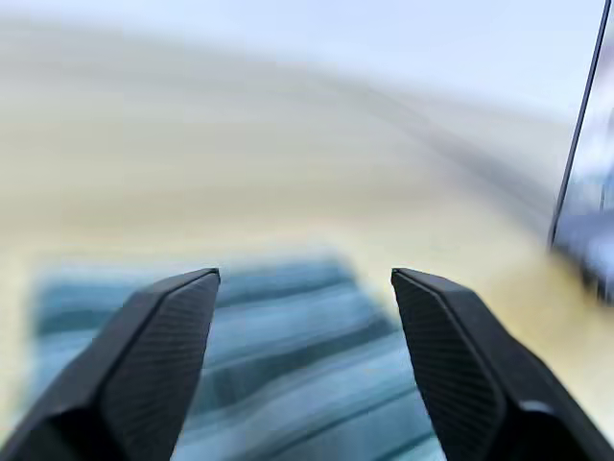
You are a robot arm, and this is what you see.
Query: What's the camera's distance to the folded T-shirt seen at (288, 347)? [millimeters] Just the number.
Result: 158
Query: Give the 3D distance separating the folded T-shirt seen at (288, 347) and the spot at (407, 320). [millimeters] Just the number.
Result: 85
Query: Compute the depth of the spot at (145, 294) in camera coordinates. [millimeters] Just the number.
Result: 69
